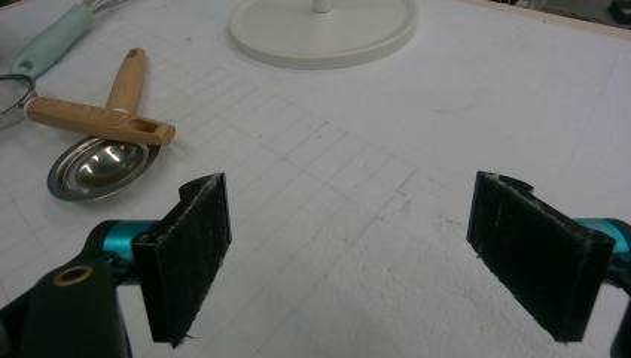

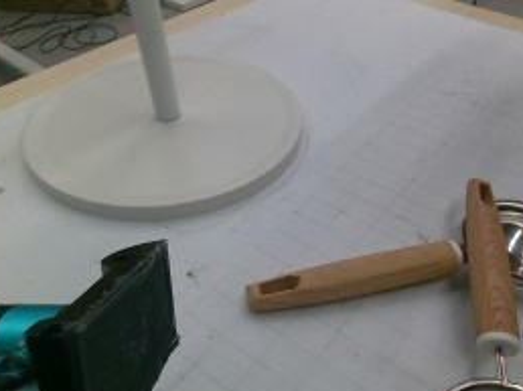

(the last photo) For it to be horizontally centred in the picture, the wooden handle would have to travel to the left.
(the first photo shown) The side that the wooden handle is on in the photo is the left.
